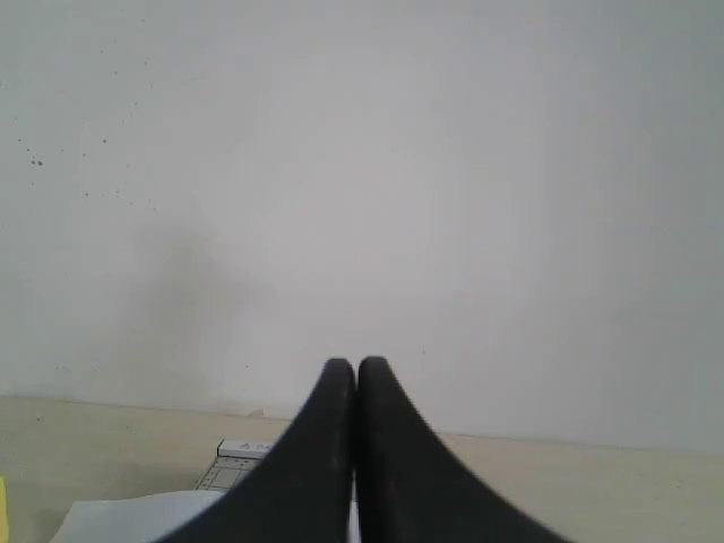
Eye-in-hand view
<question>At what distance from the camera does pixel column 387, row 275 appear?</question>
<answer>about 667 mm</answer>
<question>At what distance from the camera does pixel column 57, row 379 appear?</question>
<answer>about 764 mm</answer>
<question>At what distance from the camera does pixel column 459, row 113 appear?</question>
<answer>about 619 mm</answer>
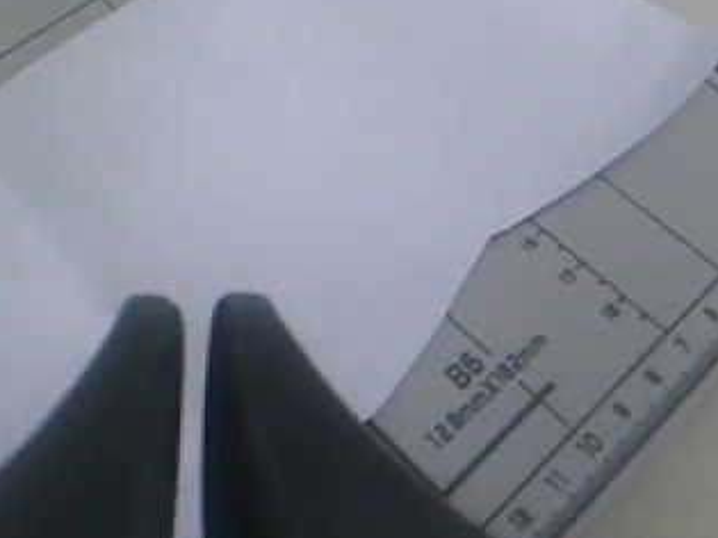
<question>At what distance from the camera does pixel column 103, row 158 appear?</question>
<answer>about 228 mm</answer>
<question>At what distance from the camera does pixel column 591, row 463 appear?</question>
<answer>about 217 mm</answer>
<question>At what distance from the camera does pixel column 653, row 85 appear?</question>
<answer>about 260 mm</answer>
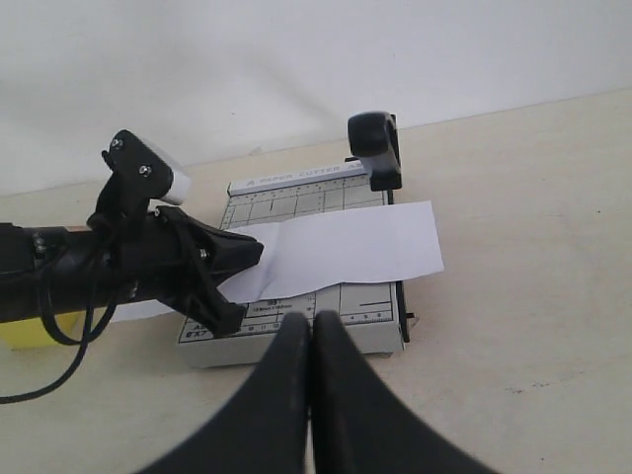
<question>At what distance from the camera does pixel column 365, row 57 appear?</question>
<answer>about 600 mm</answer>
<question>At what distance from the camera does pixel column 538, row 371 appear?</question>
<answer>about 338 mm</answer>
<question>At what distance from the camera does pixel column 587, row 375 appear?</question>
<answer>about 327 mm</answer>
